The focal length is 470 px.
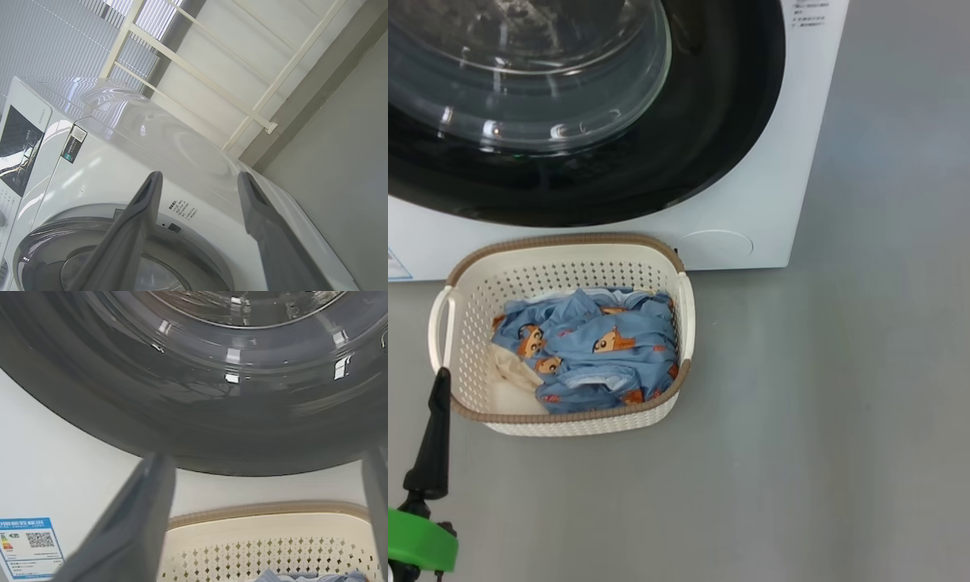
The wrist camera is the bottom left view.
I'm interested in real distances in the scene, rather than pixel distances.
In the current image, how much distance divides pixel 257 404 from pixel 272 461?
0.060 m

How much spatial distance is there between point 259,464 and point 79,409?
0.548 ft

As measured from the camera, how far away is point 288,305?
16.98 inches

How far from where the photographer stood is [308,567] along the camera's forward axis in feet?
1.877

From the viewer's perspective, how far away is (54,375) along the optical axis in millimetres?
400

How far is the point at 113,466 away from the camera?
1.654ft

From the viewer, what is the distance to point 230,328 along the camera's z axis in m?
0.440

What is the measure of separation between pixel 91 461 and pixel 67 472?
0.092ft

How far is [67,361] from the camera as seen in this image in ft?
1.298

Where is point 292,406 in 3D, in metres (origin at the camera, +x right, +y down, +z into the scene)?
(0.089, -0.026, 0.422)

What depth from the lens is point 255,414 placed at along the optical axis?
1.399ft

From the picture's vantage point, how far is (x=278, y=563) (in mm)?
572

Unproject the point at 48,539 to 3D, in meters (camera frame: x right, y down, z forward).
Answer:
(-0.156, 0.111, 0.574)

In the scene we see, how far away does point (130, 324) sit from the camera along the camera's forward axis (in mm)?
405

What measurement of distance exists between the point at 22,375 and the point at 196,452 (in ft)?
0.518

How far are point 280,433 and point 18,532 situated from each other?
0.316m

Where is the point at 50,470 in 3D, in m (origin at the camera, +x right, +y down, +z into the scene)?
(-0.139, 0.032, 0.508)

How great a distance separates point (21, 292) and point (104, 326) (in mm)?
65
